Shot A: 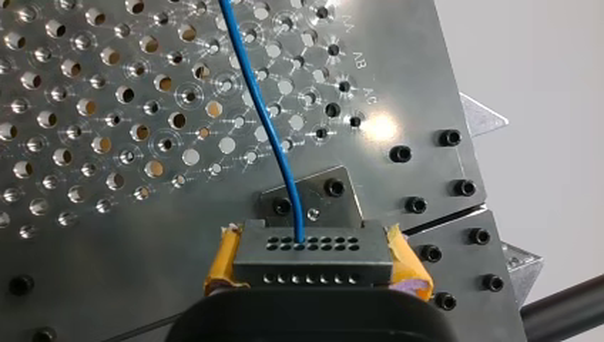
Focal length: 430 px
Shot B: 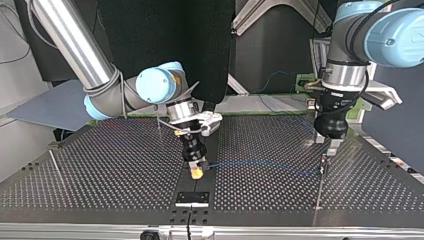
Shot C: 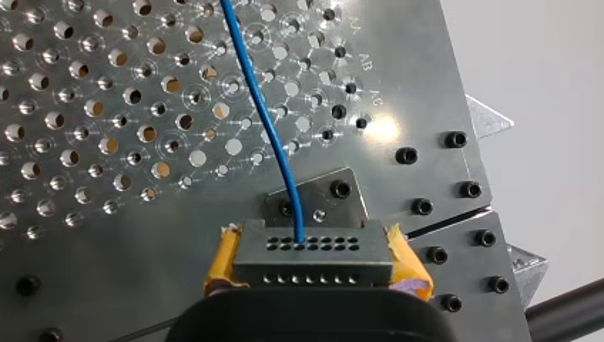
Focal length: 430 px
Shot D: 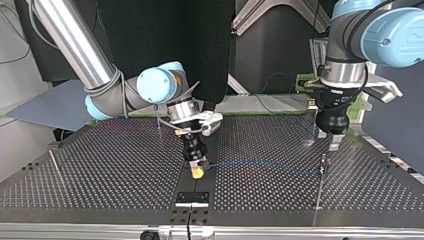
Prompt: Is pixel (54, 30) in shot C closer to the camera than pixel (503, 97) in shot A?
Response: Yes.

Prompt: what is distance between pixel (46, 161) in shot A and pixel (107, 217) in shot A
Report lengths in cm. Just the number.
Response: 4.0

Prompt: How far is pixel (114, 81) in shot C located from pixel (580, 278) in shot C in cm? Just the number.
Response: 33.1

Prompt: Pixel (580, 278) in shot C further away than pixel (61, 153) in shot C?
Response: Yes.

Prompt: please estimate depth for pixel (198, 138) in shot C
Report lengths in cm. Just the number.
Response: 22.6

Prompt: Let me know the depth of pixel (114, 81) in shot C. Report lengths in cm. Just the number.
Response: 21.8

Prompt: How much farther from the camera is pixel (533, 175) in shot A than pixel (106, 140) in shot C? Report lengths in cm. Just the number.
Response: 6.1

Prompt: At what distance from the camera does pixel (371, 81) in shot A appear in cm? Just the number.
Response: 23.5

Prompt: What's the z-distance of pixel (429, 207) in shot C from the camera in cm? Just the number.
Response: 24.3

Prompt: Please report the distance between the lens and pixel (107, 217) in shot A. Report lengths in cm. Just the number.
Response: 22.4

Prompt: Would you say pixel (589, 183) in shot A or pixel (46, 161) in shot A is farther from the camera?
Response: pixel (589, 183) in shot A

